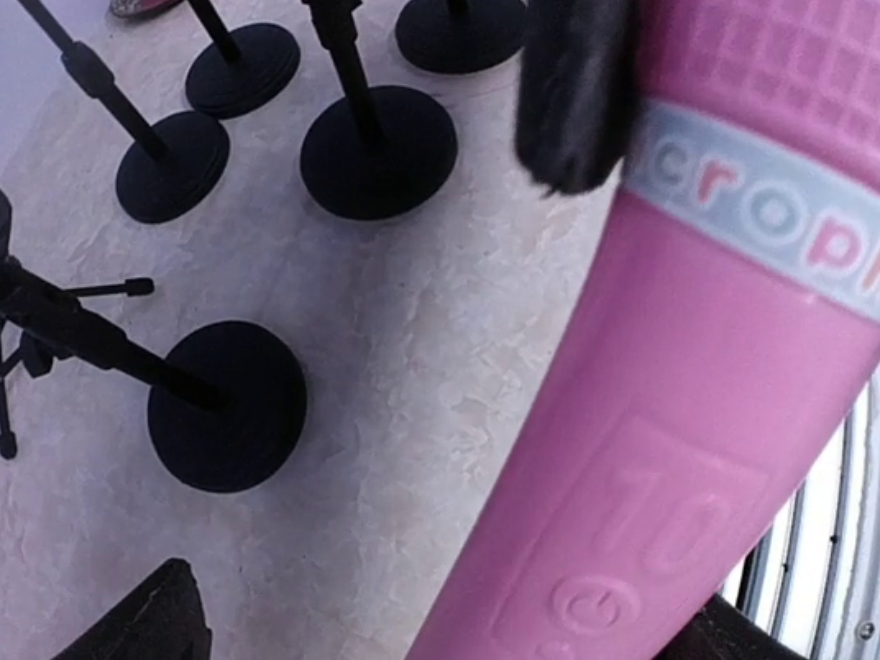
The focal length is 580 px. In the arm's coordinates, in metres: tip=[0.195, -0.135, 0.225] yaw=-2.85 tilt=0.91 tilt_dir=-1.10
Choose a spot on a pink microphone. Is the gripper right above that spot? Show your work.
Pink microphone: at (670, 403)
Where the gripper would land: (511, 563)
Error right in the image ≈ 0.036 m
Error up in the image ≈ 0.018 m
Image right, in the arm's axes = (cos(yaw), sin(yaw)) = (cos(-2.85), sin(-2.85)) = (-0.958, -0.287)
Image up, in the arm's axes = (-sin(yaw), cos(yaw)) = (0.287, -0.958)
Move = error right · image right + error up · image up = 0.036 · (-0.958, -0.287) + 0.018 · (0.287, -0.958) = (-0.029, -0.028) m
Target = tip + move = (0.195, -0.135) + (-0.029, -0.028) = (0.166, -0.163) m
Distance to move = √((-0.029)² + (-0.028)²) = 0.040 m
Lined up (within 0.02 m)? 0.040 ≥ 0.02, so no
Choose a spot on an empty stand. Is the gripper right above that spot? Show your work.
Empty stand: at (81, 339)
Where the gripper would land: (511, 563)
Error right in the image ≈ -0.161 m
Error up in the image ≈ 0.089 m
Image right, in the arm's axes = (cos(yaw), sin(yaw)) = (cos(-2.85), sin(-2.85)) = (-0.958, -0.287)
Image up, in the arm's axes = (-sin(yaw), cos(yaw)) = (0.287, -0.958)
Move = error right · image right + error up · image up = -0.161 · (-0.958, -0.287) + 0.089 · (0.287, -0.958) = (0.180, -0.039) m
Target = tip + move = (0.195, -0.135) + (0.180, -0.039) = (0.375, -0.174) m
Distance to move = √(0.180² + (-0.039)²) = 0.184 m
Lined up (within 0.02 m)? 0.184 ≥ 0.02, so no
